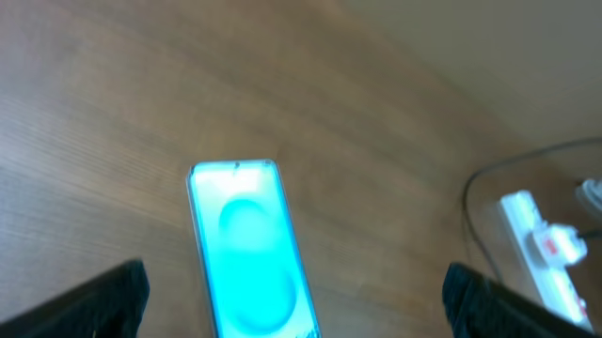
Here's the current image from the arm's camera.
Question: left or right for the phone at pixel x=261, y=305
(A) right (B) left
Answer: B

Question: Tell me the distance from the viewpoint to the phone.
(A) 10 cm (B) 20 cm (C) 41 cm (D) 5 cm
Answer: B

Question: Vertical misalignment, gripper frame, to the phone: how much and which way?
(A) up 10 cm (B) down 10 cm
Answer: B

